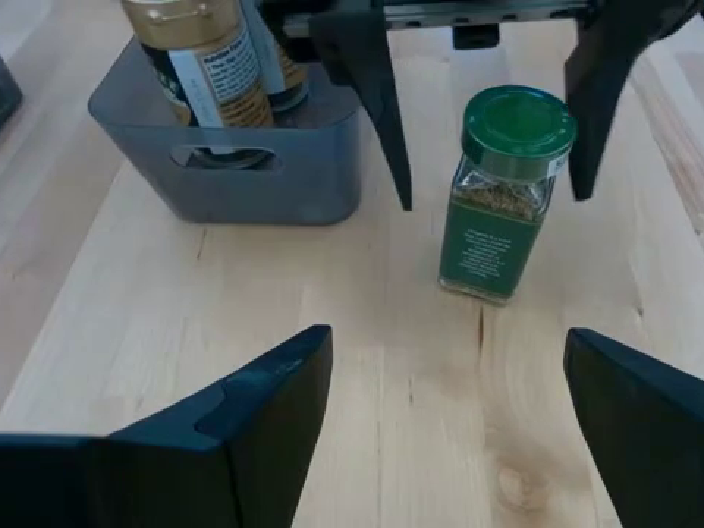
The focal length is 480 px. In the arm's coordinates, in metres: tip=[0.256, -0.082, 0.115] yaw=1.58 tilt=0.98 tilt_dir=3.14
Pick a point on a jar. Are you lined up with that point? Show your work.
Jar: pixel (499, 191)
Spot straight below the gripper: (415, 479)
Gap right in the image ≈ 0.031 m
Gap up in the image ≈ 0.087 m
Image right, in the arm's axes = (cos(yaw), sin(yaw)) = (cos(1.58), sin(1.58)) = (-0.009, 1.000)
Image up, in the arm's axes = (-sin(yaw), cos(yaw)) = (-1.000, -0.009)
Move = gap right * image right + gap up * image up = 0.031 * (-0.009, 1.000) + 0.087 * (-1.000, -0.009) = (-0.087, 0.030) m
Target = tip + move = (0.256, -0.082) + (-0.087, 0.030) = (0.169, -0.052) m
Distance to move = sqrt((-0.087)^2 + 0.030^2) = 0.092 m
Lined up (within 0.02 m)? 0.092 >= 0.02, so no
